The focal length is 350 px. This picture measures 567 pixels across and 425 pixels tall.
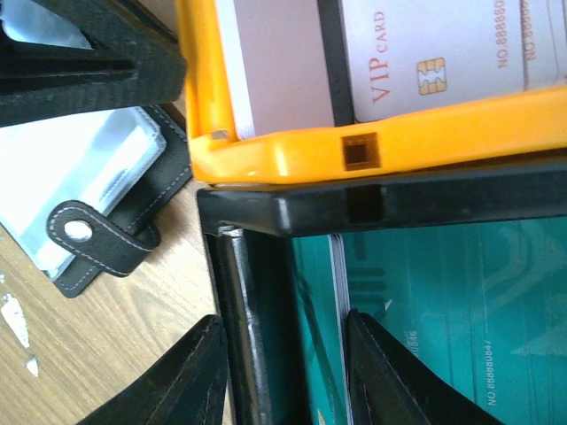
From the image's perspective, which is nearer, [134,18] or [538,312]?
[134,18]

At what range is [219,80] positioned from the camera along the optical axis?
0.100 m

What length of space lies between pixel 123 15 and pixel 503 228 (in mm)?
136

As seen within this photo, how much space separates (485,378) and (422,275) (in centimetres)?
4.6

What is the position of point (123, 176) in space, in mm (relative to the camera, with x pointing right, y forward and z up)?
(-70, 149, 16)

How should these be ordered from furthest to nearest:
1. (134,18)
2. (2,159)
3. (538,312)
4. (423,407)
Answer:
(2,159) > (538,312) > (134,18) > (423,407)

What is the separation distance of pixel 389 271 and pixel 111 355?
0.484 feet

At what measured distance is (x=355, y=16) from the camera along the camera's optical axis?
0.123 metres

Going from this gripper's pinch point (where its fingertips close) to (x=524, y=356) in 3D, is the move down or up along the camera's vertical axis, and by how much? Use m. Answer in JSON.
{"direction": "down", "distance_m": 0.018}

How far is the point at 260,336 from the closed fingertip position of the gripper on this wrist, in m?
0.017

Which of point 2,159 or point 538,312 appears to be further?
point 2,159

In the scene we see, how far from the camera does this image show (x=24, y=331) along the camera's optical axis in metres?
0.186

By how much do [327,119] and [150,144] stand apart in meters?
0.075

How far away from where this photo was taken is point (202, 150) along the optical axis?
103 mm

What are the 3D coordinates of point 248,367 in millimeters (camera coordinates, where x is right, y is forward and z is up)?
(-12, 112, -50)

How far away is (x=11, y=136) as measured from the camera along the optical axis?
16.0 centimetres

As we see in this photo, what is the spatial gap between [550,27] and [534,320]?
9.7 cm

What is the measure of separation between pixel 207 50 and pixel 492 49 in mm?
90

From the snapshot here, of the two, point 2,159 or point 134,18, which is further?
point 2,159

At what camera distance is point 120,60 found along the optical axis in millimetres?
110

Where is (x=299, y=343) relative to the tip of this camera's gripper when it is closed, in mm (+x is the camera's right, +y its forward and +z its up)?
(5, 25, -13)

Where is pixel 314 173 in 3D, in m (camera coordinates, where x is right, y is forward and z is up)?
(0.006, 0.067, 0.008)

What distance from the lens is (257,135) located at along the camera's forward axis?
9.9 centimetres

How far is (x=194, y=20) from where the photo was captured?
107 mm

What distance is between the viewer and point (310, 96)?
0.378ft

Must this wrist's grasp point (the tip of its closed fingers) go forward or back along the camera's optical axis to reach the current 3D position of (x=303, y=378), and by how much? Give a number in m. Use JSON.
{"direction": "forward", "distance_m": 0.027}

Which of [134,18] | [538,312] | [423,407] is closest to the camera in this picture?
[423,407]
